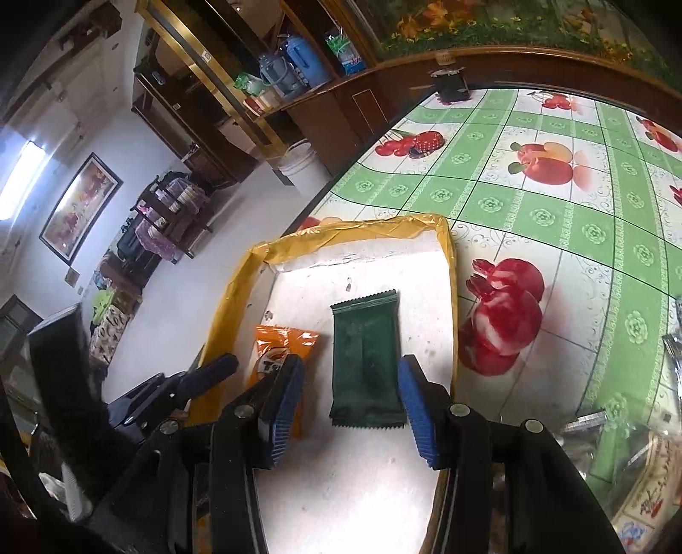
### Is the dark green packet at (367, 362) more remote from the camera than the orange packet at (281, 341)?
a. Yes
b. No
b.

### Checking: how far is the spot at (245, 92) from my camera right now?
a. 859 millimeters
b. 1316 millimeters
b.

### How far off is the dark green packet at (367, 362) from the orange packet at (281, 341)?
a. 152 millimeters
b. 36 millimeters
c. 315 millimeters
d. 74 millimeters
d.

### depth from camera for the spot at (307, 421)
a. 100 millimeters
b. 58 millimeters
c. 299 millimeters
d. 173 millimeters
d.

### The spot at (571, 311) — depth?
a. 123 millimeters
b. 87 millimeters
a.

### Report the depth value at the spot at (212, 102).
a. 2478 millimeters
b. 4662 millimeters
a.

